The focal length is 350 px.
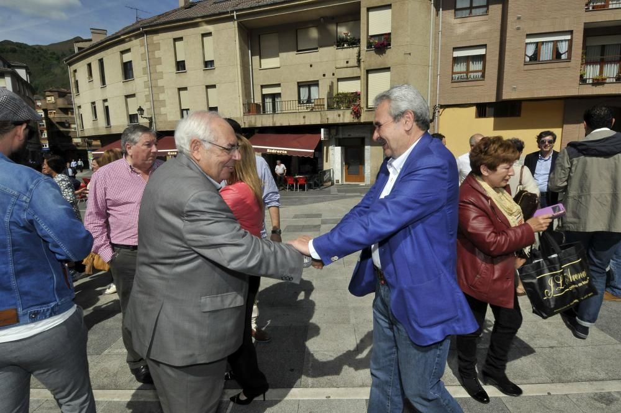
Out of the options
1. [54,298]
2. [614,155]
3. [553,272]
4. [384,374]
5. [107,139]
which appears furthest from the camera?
[107,139]

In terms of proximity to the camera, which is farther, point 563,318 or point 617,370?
point 563,318

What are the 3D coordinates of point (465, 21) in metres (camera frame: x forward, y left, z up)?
(18.78, -8.31, 9.90)

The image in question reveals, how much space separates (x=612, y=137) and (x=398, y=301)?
3.05 m

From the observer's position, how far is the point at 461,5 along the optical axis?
61.6 feet

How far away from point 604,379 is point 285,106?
70.1 ft

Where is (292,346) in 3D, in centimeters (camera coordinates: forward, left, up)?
(350, 18, -139)

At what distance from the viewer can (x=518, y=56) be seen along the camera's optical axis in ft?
57.6

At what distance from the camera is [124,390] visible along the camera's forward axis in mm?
2943

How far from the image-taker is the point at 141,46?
23.5m

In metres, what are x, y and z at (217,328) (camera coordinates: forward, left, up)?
(1.72, 0.46, -0.60)

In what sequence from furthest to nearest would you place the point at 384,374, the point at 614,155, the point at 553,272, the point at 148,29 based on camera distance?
the point at 148,29 → the point at 614,155 → the point at 553,272 → the point at 384,374

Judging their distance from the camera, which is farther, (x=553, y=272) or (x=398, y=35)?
(x=398, y=35)

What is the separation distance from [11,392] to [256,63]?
77.2ft

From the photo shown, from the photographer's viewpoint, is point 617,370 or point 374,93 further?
point 374,93

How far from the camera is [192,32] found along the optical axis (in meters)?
22.2

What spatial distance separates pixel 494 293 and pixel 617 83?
2052cm

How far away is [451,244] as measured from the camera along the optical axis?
1.97 meters

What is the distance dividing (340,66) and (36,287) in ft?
69.6

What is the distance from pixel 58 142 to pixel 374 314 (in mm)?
80181

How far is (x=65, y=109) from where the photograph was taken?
6844cm

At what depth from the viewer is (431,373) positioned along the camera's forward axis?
6.49 ft

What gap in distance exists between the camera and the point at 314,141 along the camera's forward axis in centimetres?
2041
